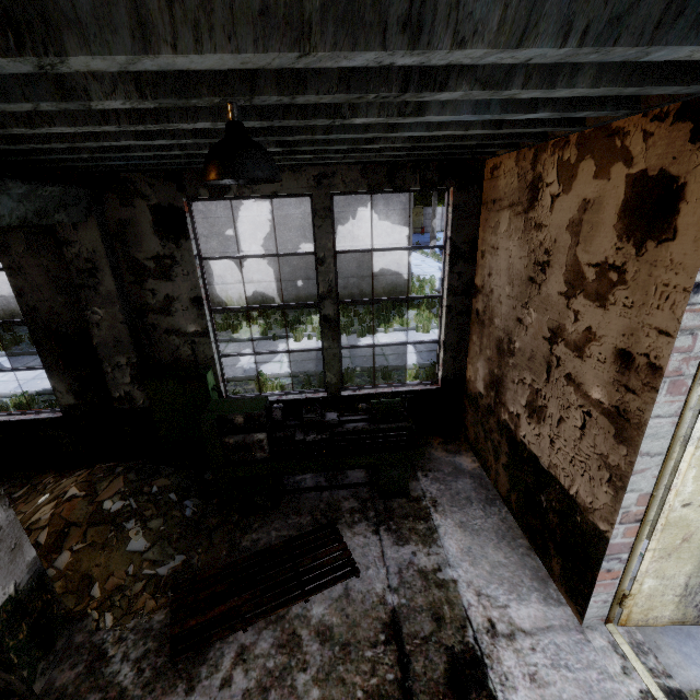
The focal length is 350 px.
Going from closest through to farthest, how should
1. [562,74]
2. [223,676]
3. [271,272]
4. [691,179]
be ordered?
[562,74] → [691,179] → [223,676] → [271,272]

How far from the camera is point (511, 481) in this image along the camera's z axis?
472 cm

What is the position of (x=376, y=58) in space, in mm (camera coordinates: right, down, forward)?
(105, -1143, 1372)

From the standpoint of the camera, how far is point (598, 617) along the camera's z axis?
136 inches

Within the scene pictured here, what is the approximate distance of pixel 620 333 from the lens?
2793mm

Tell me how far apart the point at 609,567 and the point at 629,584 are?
129cm

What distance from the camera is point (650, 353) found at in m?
2.55

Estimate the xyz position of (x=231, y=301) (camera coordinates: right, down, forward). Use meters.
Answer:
(-5.16, -2.12, 15.21)

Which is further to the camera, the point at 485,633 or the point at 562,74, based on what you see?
the point at 485,633

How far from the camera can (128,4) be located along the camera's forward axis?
1174 mm

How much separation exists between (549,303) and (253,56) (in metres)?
3.45

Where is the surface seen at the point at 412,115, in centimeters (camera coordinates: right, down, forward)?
(41, -154, 229)

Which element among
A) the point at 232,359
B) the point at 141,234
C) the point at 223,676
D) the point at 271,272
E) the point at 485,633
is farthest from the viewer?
the point at 271,272

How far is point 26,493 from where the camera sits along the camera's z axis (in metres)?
5.46

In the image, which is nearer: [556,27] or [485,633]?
[556,27]

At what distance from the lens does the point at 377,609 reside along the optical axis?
3.72 meters

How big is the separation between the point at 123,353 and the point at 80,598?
3.03m

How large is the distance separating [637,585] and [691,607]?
68 centimetres

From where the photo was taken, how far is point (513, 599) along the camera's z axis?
3758 mm

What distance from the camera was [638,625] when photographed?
3451mm

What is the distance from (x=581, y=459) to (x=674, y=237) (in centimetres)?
206

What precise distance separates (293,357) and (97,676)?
7.79 meters

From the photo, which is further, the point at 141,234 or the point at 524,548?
the point at 141,234
